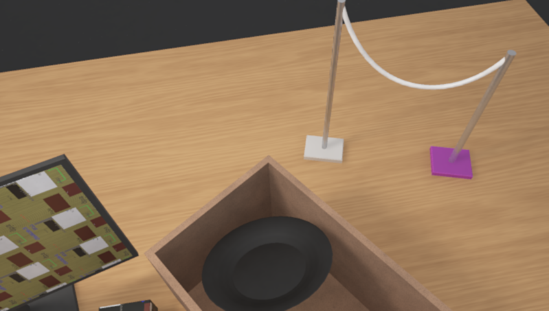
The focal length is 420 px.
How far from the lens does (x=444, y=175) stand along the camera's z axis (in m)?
0.95

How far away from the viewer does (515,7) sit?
1306 mm

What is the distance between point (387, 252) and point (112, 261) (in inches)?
20.86

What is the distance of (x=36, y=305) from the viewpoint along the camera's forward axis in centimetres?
80.5

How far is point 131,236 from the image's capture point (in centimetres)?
89.4

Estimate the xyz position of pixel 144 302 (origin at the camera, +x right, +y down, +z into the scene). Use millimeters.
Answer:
(-234, 264, 755)

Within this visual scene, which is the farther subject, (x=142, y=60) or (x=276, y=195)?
(x=142, y=60)

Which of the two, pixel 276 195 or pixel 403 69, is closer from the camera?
pixel 276 195

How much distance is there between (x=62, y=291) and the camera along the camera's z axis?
32.25 inches

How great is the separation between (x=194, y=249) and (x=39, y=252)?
23.6 cm

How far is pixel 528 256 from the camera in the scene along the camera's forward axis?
33.30 inches

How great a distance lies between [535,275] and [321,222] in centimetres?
46.3

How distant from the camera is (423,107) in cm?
108.1

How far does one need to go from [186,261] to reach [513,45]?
1.09 m

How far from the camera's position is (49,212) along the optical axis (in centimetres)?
58.0

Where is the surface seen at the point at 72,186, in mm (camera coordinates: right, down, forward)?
(-270, 41, 563)

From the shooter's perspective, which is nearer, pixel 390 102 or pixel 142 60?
pixel 390 102

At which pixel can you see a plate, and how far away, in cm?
(267,265), 67.1 cm
